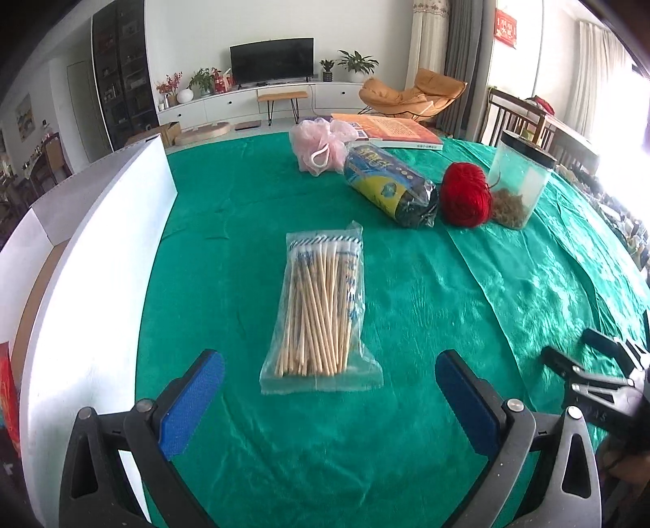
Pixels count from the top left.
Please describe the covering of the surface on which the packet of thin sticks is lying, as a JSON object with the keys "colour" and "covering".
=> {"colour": "green", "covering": "wrinkled sheet or tablecloth"}
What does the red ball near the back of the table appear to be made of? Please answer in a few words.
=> Yarn or wool
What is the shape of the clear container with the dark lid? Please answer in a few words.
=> Cylindrical
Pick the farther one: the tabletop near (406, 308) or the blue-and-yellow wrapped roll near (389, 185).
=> blue-and-yellow wrapped roll
